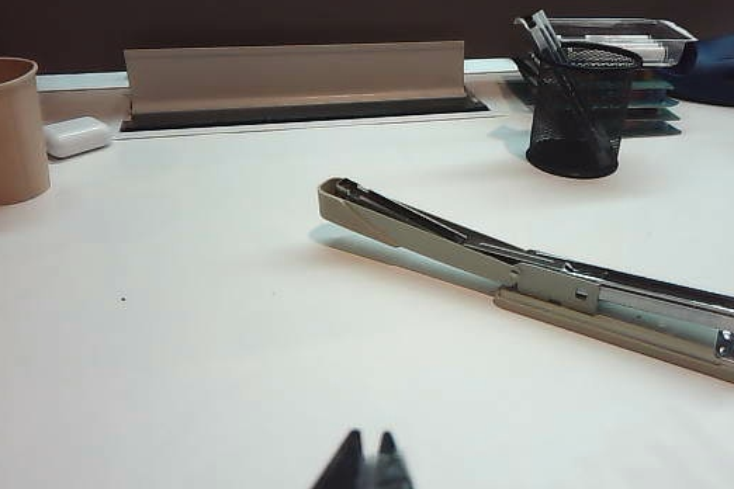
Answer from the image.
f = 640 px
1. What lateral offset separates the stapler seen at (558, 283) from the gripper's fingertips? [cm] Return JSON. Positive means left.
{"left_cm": -8.2}
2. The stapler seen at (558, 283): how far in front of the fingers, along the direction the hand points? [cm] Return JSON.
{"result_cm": 23.9}
